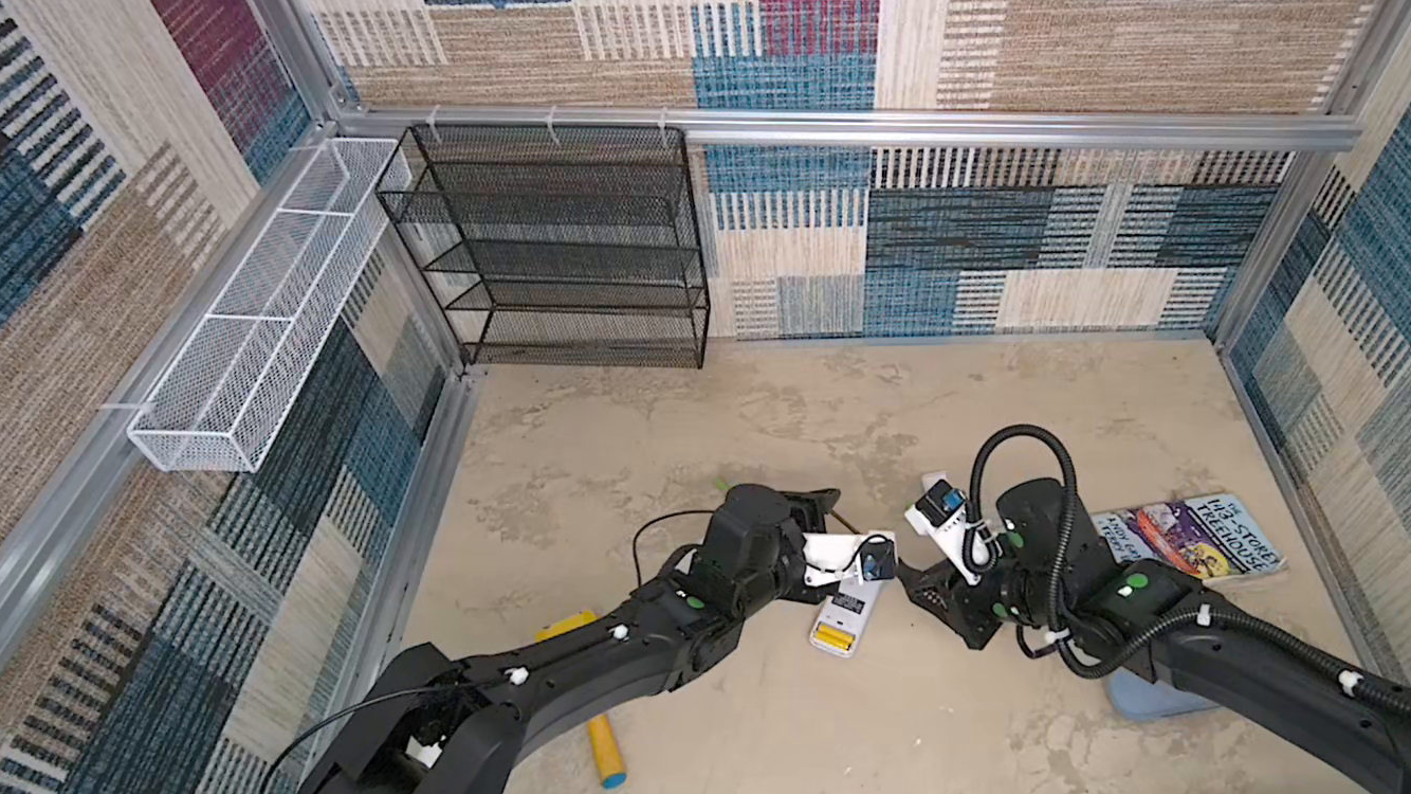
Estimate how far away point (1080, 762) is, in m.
0.846
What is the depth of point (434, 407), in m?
1.219
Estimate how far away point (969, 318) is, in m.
1.257
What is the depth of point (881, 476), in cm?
108.2
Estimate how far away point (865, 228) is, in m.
1.127
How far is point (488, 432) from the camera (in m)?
1.142
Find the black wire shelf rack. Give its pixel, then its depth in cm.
(537, 246), 113.0 cm
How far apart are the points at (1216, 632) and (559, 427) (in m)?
0.883
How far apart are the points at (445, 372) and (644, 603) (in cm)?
79.9
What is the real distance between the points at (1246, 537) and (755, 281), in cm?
73.9
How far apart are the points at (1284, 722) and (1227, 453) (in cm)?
68.7
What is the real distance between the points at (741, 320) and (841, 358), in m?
0.166
